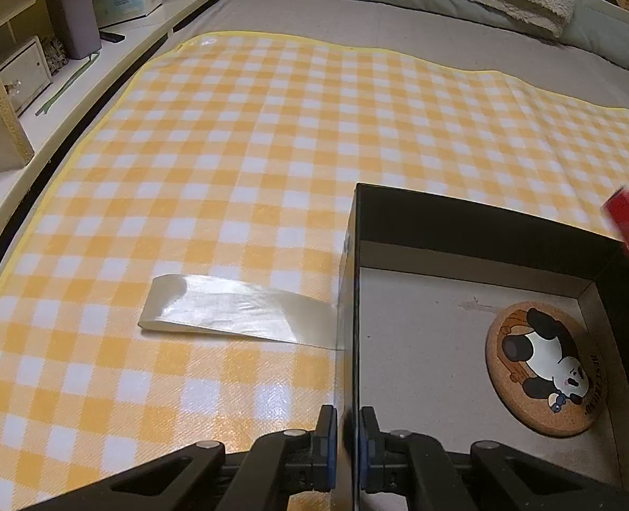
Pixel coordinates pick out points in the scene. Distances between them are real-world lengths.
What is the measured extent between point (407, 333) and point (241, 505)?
18.7 centimetres

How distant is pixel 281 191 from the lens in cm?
31.3

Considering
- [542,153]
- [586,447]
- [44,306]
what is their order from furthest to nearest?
[542,153]
[44,306]
[586,447]

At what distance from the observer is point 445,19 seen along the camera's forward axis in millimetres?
716

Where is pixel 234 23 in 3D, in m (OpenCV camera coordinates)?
(-0.138, -0.393, 0.578)

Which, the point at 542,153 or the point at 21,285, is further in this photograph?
the point at 542,153

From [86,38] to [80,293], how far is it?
1.471 ft

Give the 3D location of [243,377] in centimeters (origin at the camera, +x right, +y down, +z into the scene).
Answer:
(-4.0, 6.6, 21.0)

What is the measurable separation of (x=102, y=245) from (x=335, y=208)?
17.9cm

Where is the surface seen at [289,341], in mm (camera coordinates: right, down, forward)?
(-14, 49, 225)

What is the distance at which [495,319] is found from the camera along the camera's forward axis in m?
0.243

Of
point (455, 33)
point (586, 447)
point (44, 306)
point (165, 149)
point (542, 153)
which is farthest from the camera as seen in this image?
point (455, 33)

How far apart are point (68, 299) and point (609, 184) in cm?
55.7

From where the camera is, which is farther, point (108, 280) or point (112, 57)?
point (112, 57)

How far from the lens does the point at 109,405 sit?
190 mm

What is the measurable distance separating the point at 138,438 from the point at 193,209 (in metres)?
0.171

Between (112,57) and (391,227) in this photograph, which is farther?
(112,57)

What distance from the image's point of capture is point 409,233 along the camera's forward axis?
0.802 ft

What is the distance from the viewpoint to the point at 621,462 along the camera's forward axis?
0.577 ft

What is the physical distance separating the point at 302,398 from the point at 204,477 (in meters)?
0.131

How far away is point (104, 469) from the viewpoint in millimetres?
166

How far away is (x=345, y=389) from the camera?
150 mm

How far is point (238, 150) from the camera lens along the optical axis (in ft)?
1.135
